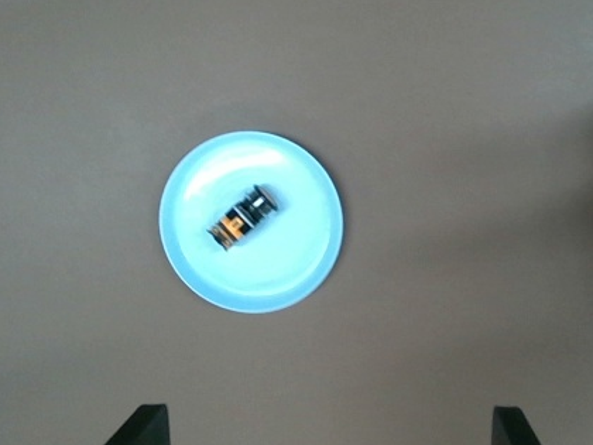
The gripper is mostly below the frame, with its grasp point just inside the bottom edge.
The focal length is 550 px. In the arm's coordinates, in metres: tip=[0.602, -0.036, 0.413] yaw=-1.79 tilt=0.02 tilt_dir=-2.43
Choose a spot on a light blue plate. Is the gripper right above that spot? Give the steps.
Light blue plate: at (281, 262)
Going straight down, the gripper lands at: (349, 248)
Error right in the picture ≈ -0.071 m
Error up in the picture ≈ -0.012 m
Picture right, in the arm's axes = (cos(yaw), sin(yaw)) = (cos(-1.79), sin(-1.79)) = (-0.217, -0.976)
Picture up, in the arm's axes = (-sin(yaw), cos(yaw)) = (0.976, -0.217)
Move = error right * picture right + error up * picture up = -0.071 * (-0.217, -0.976) + (-0.012) * (0.976, -0.217) = (0.004, 0.072) m
Target = tip + move = (0.602, -0.036) + (0.004, 0.072) = (0.606, 0.036) m
Length of the move = sqrt(0.004^2 + 0.072^2) = 0.072 m
Lined up (within 0.02 m)? 0.072 >= 0.02, so no
